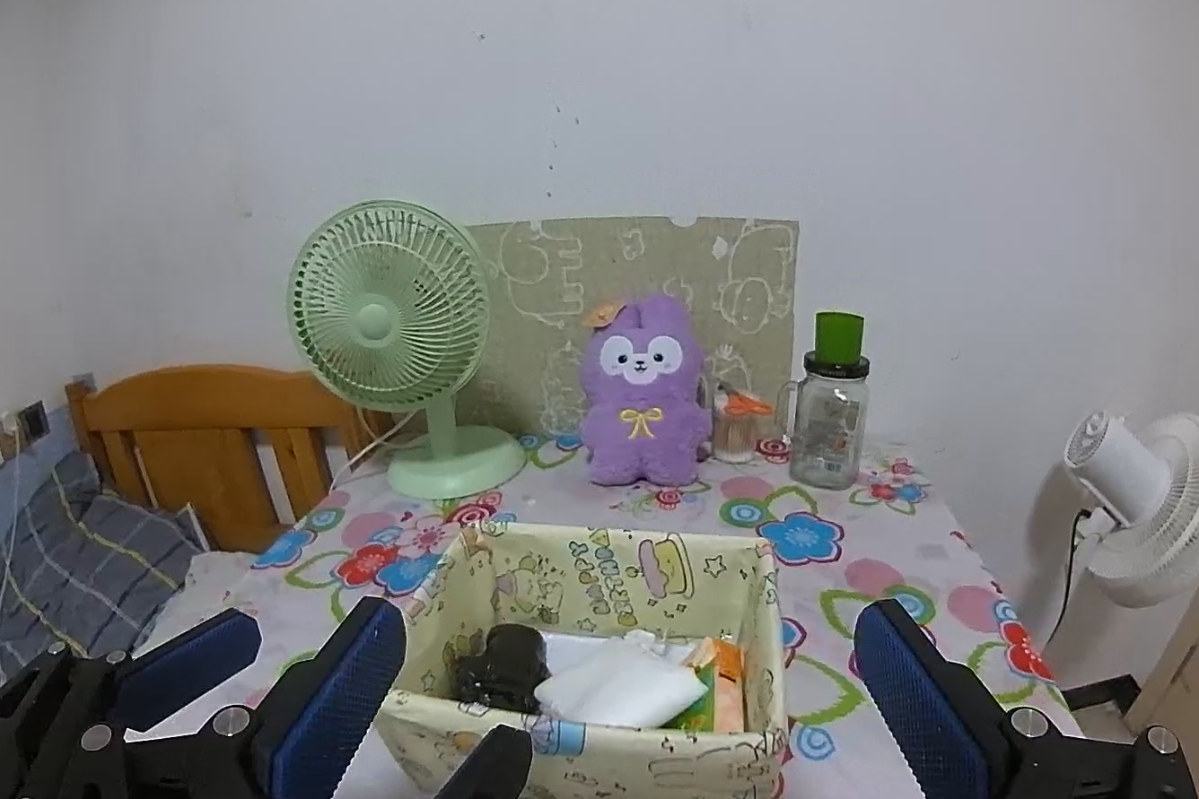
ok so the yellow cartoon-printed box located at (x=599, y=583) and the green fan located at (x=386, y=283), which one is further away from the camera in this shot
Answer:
The green fan
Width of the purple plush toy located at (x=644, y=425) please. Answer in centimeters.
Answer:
Approximately 12.1 cm
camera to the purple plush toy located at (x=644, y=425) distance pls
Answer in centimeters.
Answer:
Approximately 57.9 cm
